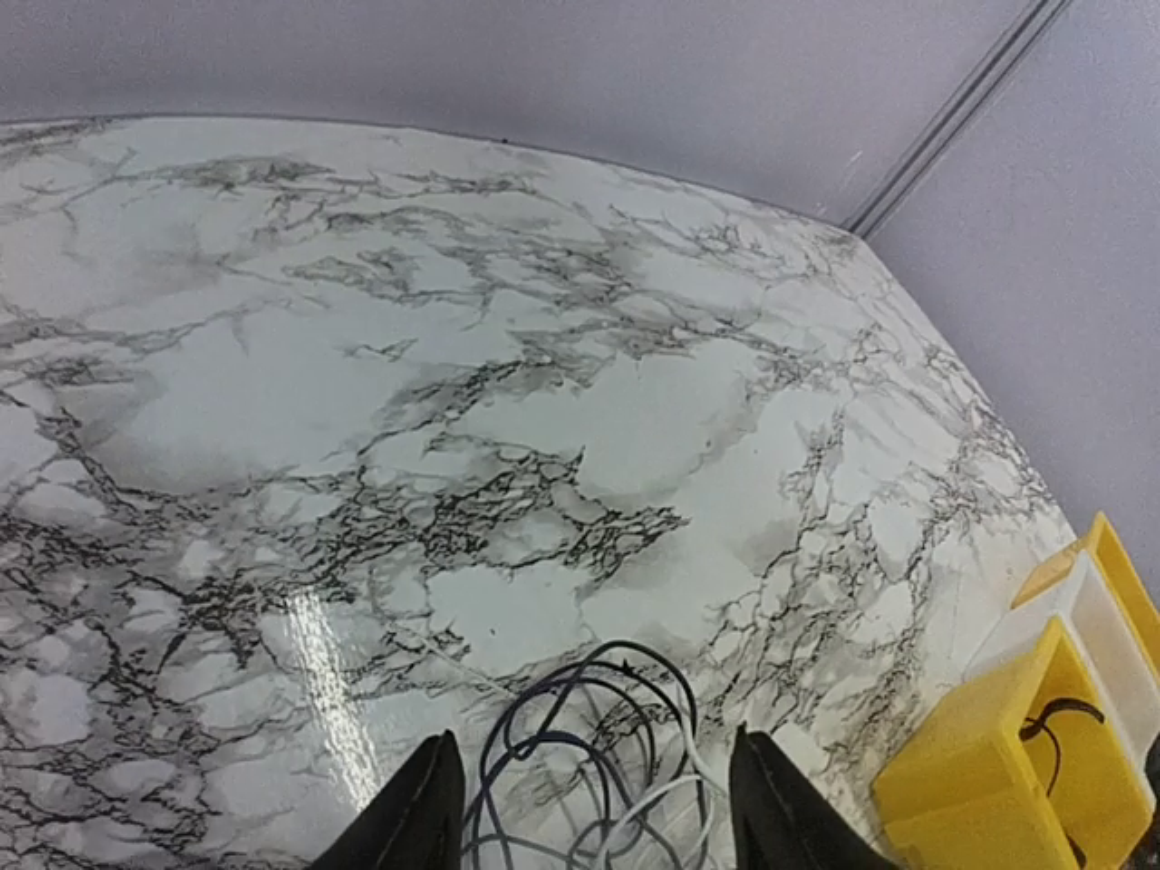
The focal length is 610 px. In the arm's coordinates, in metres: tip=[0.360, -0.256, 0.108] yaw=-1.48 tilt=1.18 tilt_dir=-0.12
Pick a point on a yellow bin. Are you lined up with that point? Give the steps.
Yellow bin: pixel (965, 805)
Where the gripper would land if lowered vertically: (451, 811)
Offset right in the picture ≈ 0.189 m
Offset up in the picture ≈ -0.010 m
Picture right, in the arm's axes = (cos(yaw), sin(yaw)) = (cos(-1.48), sin(-1.48)) = (0.091, -0.996)
Picture up, in the arm's axes = (-sin(yaw), cos(yaw)) = (0.996, 0.091)
Move = offset right · picture right + offset up · picture up = 0.189 · (0.091, -0.996) + (-0.010) · (0.996, 0.091) = (0.007, -0.189) m
Goal = tip + move = (0.360, -0.256) + (0.007, -0.189) = (0.367, -0.445) m
Distance to move = √(0.007² + (-0.189)²) = 0.189 m
Lined up (within 0.02 m)? 0.189 ≥ 0.02, so no
